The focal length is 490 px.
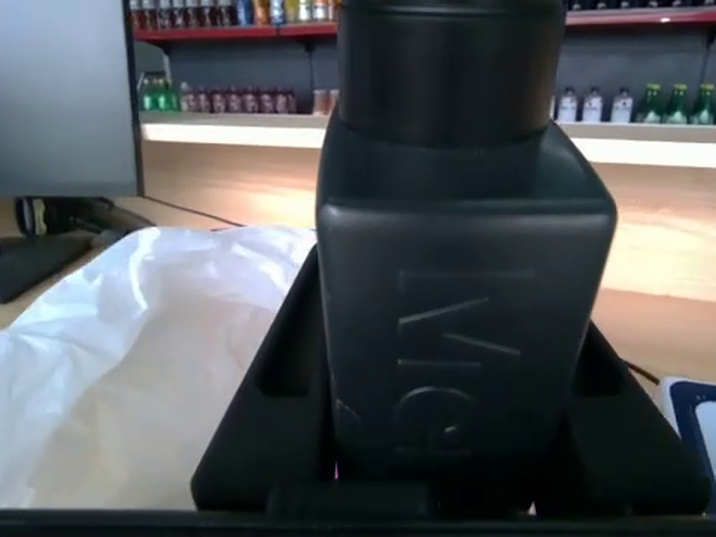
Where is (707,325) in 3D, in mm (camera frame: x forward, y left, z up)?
(447, -336, -55)

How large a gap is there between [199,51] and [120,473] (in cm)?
218.5

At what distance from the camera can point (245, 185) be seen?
0.66 meters

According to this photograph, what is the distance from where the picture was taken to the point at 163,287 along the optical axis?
0.926ft

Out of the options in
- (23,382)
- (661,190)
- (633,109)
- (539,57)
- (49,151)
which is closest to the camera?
(539,57)

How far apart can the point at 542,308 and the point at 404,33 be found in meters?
0.04

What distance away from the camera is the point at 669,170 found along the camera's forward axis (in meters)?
0.46

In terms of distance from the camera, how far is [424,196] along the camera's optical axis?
2.21 inches

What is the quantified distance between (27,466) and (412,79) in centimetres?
23.2

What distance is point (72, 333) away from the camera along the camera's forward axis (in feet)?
0.79

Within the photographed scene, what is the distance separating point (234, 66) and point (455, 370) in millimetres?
2271

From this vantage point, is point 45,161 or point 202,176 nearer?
point 45,161

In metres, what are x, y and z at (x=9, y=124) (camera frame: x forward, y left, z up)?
(0.568, 0.388, 0.161)

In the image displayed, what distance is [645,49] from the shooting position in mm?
1623

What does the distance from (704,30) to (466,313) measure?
2019 millimetres

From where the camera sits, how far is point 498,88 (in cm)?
6.0

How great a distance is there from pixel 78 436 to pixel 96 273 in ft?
0.27

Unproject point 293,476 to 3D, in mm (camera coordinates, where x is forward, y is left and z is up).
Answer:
(67, 9, -28)

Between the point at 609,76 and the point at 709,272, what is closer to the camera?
the point at 709,272

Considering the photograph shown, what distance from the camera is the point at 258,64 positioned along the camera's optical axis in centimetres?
206.7

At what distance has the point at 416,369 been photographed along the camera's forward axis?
66 mm

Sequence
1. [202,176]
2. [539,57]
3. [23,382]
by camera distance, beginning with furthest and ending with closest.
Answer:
1. [202,176]
2. [23,382]
3. [539,57]
